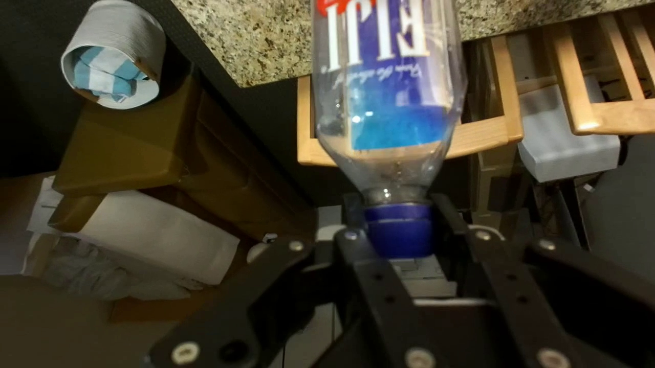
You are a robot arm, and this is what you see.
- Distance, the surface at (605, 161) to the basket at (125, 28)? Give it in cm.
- 184.0 centimeters
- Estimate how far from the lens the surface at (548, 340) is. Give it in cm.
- 7.4 centimeters
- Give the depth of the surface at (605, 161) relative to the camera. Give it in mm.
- 1153 millimeters
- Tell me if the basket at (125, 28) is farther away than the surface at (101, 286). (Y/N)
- N
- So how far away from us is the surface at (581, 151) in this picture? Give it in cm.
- 112.3 centimeters
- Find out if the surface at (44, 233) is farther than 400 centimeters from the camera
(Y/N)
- N
